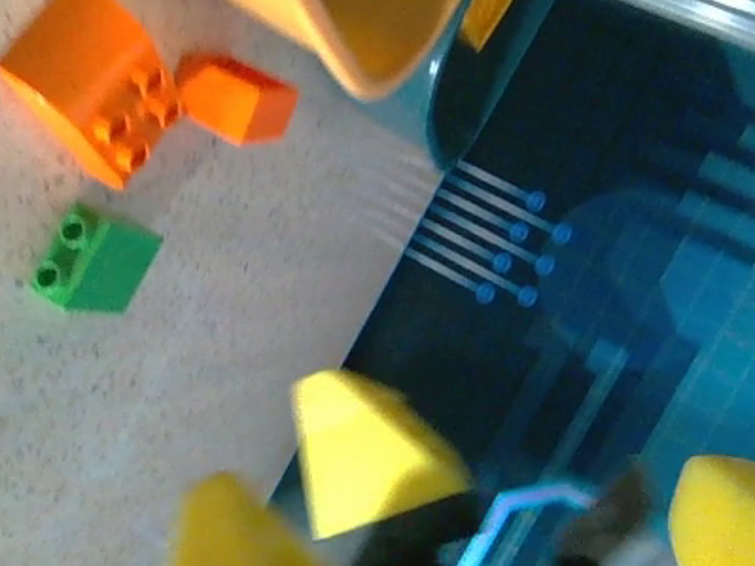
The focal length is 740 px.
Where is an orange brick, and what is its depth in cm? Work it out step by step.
Location: (235, 101)
Endpoints: (178, 72), (286, 126)
Span in pixels = sqrt((286 - 178)^2 + (126 - 72)^2) = 121 px
True span ≈ 4.2 cm
Distance from the camera = focal length * true span / span in pixels = 740 * 4.2 / 121 = 25.7 cm
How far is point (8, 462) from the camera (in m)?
0.27
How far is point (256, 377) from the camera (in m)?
0.51
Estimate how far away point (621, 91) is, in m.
0.76
